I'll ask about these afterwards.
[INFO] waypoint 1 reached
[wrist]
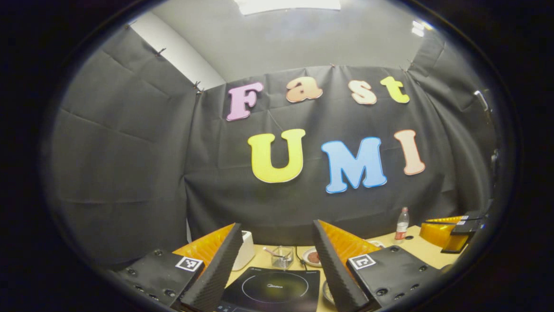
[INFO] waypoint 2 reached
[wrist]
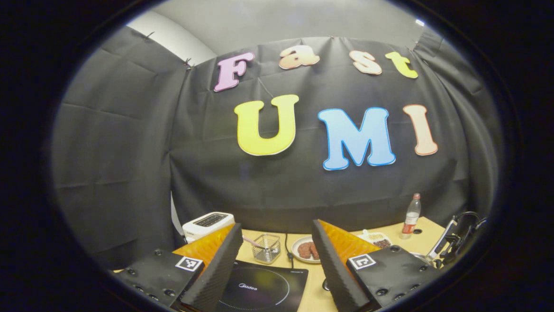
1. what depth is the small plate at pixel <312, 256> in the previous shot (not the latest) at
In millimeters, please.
about 575 millimetres
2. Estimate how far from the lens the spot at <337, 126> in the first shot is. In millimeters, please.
about 860 millimetres
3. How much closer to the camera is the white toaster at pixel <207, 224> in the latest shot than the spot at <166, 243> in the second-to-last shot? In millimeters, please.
124 millimetres
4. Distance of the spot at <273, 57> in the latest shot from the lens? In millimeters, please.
about 811 millimetres
